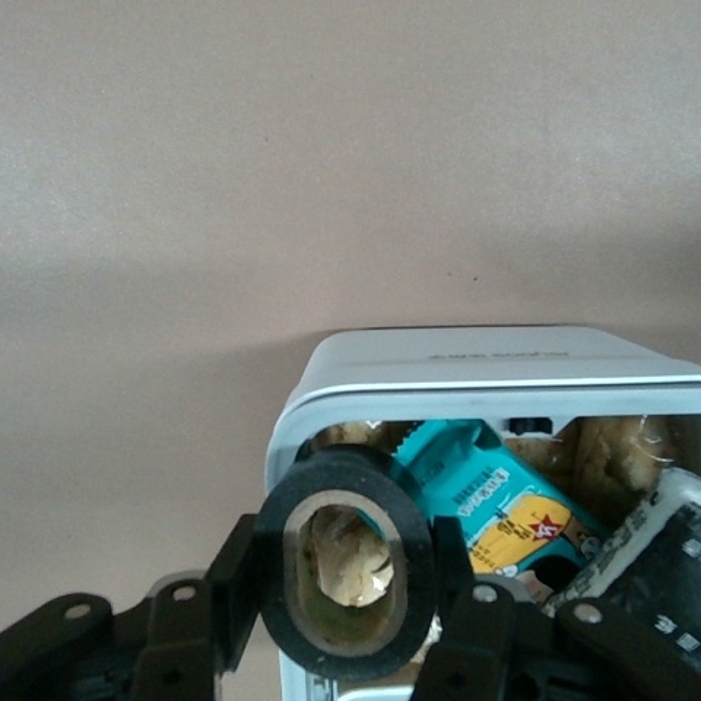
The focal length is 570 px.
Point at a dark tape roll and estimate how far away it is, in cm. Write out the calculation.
Pixel: (348, 643)
Endpoints: (259, 568), (432, 558)
Apparent span = sqrt((432 - 259)^2 + (568 - 558)^2) = 173 px
True span ≈ 4.3 cm
Depth = focal length * true span / apparent span = 570 * 4.3 / 173 = 14.2 cm
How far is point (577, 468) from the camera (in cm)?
22.3
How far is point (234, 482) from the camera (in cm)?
28.7
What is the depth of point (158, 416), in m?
0.277
